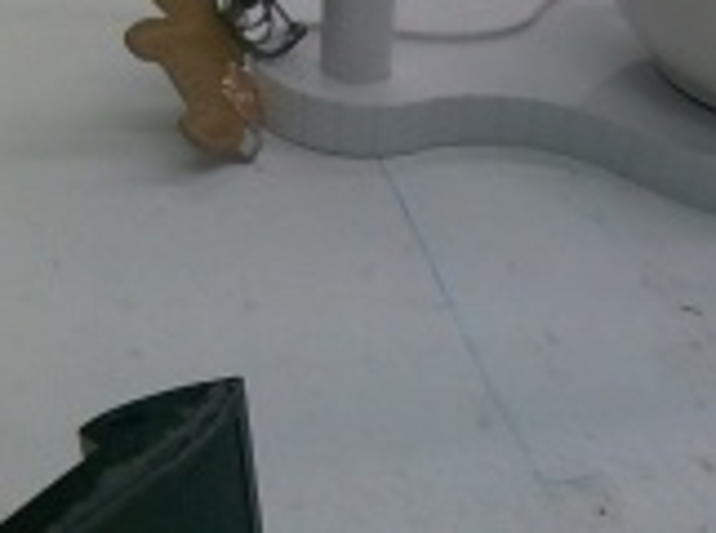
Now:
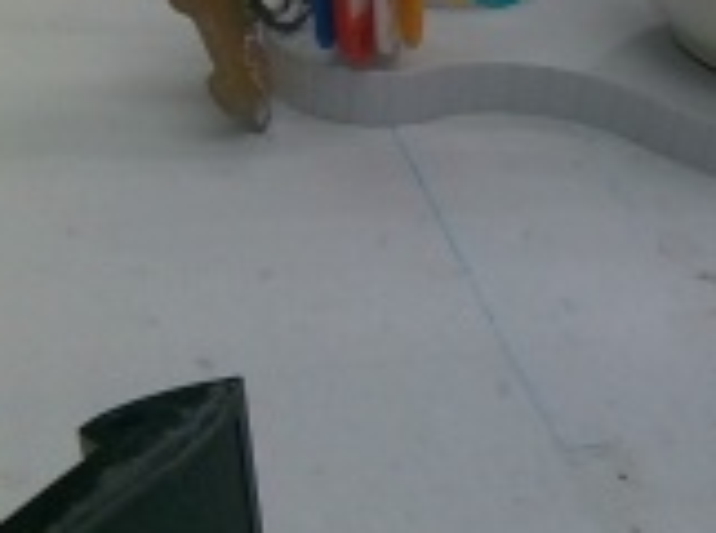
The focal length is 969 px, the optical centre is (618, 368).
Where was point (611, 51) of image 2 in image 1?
[598, 84]
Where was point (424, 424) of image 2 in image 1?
[405, 457]
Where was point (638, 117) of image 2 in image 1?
[624, 150]
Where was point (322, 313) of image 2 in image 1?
[305, 345]
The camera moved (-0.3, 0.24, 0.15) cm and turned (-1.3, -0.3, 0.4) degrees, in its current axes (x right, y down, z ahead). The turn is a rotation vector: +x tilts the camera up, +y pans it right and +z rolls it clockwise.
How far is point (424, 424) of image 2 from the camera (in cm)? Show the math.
Match in image 1: (405, 457)
Lens distortion: small
Without the rotation = (405, 457) rotated by (1.3, 0.3, -0.4) degrees = (411, 436)
Parallax in x = 411 - 424 = -13 px
Pixels from centre = 411 - 618 = -207 px
Depth = (focal length * move right - pixels from centre * move ahead) / parallax = (969 * (-0.3) - (-207) * 0.15) / (-13) = (-290.7 - (-31.05)) / (-13) = -259.65 / (-13) = 20.0 cm
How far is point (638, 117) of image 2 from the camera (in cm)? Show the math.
Match in image 1: (624, 150)
Lens distortion: small
Without the rotation = (624, 150) rotated by (1.3, 0.3, -0.4) degrees = (628, 127)
Parallax in x = 628 - 638 = -10 px
Pixels from centre = 628 - 618 = 10 px
Depth = (focal length * move right - pixels from centre * move ahead) / parallax = (969 * (-0.3) - 10 * 0.15) / (-10) = (-290.7 - 1.5) / (-10) = -292.2 / (-10) = 29.2 cm
